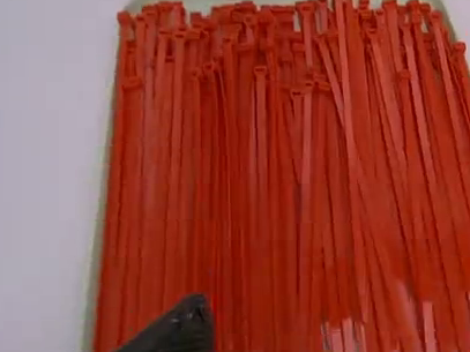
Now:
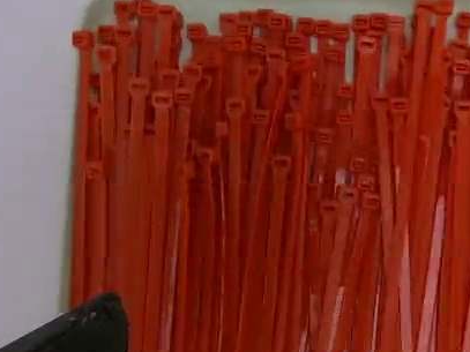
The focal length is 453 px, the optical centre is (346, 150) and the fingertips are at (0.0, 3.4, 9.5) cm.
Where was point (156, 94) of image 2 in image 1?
[175, 33]
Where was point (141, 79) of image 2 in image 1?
[163, 32]
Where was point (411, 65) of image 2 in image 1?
[335, 19]
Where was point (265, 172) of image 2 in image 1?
[250, 75]
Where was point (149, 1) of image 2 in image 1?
[165, 1]
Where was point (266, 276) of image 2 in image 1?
[258, 136]
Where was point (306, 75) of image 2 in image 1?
[270, 25]
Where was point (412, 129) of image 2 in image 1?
[343, 50]
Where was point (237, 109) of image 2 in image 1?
[228, 42]
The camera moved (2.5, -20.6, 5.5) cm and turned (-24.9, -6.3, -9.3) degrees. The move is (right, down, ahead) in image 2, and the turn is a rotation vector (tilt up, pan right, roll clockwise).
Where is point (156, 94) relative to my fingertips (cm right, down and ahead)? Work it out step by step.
Match in image 1: (175, 33)
Lens distortion: small
Without the rotation = (175, 33) rotated by (24.9, 6.3, 9.3) degrees = (238, -242)
Disparity in y = -242 - 94 = -336 px
Pixels from centre = -242 - 150 = -392 px
Depth = (focal length × move down - pixels from centre × move ahead) / disparity = (453 × (-20.6) - (-392) × 5.5) / (-336) = (-9331.8 - (-2156)) / (-336) = -7175.8 / (-336) = 21.4 cm
Right of the camera = (x - centre x) × depth / focal length = (156 - 346) × 21.4 / 453 = -9.0 cm
Down from the camera = (y - centre y) × depth / focal length = (94 - 150) × 21.4 / 453 = -2.6 cm
From the fingertips = (right, down, depth) - fingertips = (-9.0, -2.6, 21.4) - (0.0, 3.4, 9.5) = (-9.0, -6.0, 11.9) cm
Is that point where the fingertips would close? no
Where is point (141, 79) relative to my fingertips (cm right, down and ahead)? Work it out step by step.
Match in image 1: (163, 32)
Lens distortion: small
Without the rotation = (163, 32) rotated by (24.9, 6.3, 9.3) degrees = (224, -246)
Disparity in y = -246 - 79 = -325 px
Pixels from centre = -246 - 150 = -396 px
Depth = (focal length × move down - pixels from centre × move ahead) / disparity = (453 × (-20.6) - (-396) × 5.5) / (-325) = (-9331.8 - (-2178)) / (-325) = -7153.8 / (-325) = 22.0 cm
Right of the camera = (x - centre x) × depth / focal length = (141 - 346) × 22.0 / 453 = -10.0 cm
Down from the camera = (y - centre y) × depth / focal length = (79 - 150) × 22.0 / 453 = -3.4 cm
From the fingertips = (right, down, depth) - fingertips = (-10.0, -3.4, 22.0) - (0.0, 3.4, 9.5) = (-10.0, -6.8, 12.5) cm
Is that point where the fingertips would close? no
